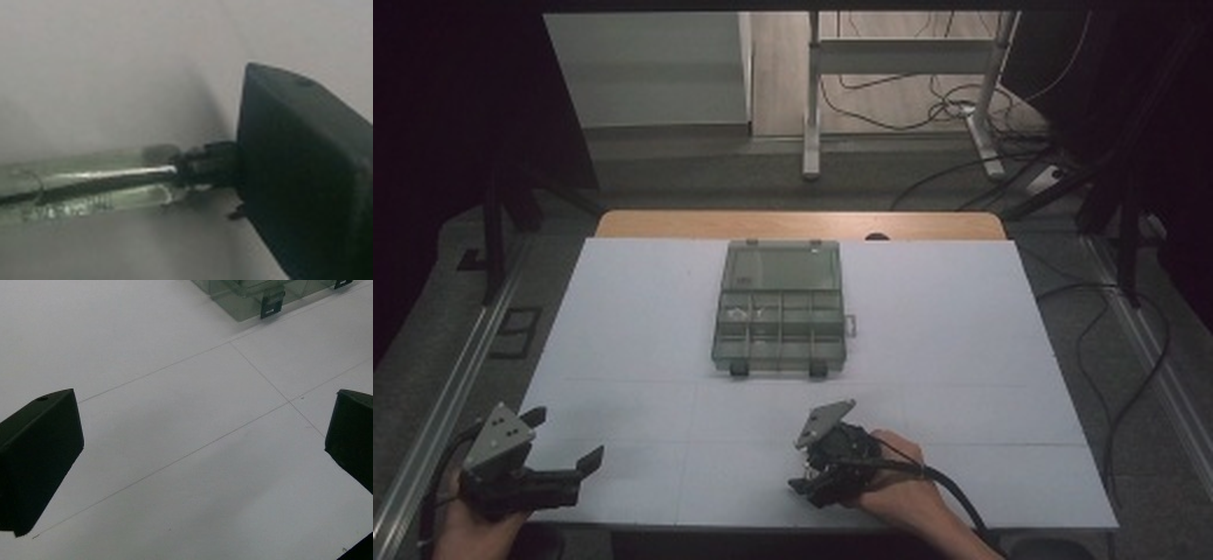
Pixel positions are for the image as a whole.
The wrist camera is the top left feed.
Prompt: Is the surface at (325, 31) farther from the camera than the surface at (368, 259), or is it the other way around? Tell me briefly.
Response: I think the surface at (325, 31).

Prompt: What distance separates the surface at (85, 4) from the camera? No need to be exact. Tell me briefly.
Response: Estimated at 5 inches.

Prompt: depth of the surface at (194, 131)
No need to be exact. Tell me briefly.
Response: Roughly 5 inches.

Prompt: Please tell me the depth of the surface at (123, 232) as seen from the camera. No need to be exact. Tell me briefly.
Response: Roughly 4 inches.

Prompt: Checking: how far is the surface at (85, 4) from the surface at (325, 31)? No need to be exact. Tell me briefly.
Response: 2 inches or so.

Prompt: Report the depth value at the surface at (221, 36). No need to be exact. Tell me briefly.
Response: It's roughly 5 inches from the lens.

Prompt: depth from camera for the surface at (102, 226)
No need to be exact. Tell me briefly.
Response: Approximately 4 inches.

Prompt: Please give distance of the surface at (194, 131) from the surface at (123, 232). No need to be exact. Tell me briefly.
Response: They're about 1 inch apart.

